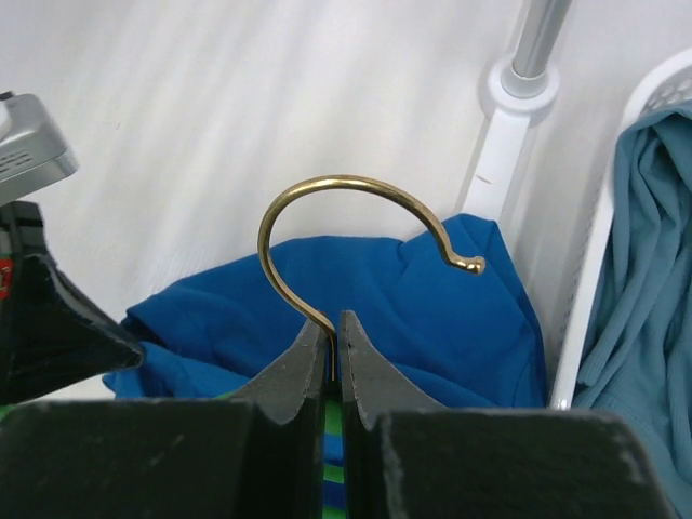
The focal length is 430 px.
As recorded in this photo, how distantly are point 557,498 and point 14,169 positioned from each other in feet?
0.684

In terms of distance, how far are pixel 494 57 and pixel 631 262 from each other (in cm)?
22.4

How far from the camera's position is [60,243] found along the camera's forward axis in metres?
0.381

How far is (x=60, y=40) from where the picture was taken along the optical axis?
0.430 metres

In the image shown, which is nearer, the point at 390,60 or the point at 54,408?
the point at 54,408

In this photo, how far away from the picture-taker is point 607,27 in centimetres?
36.5

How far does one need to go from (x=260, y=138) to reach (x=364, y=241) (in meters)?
0.140

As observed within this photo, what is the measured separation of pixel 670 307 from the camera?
0.241 m

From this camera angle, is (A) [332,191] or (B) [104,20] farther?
(B) [104,20]

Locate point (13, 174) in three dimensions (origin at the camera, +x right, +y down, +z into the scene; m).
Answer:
(-0.134, -0.036, 0.168)

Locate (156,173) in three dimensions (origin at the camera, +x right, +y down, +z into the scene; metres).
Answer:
(-0.173, -0.082, 0.385)

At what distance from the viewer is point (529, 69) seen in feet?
1.016

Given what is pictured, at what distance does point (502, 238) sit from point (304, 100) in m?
0.214

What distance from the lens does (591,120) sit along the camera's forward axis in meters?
0.350

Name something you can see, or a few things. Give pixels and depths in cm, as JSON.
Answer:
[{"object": "grey-blue garment", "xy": [650, 269], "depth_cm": 23.9}]

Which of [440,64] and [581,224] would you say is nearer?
[581,224]

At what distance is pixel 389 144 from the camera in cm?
36.5

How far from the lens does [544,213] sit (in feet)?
1.109
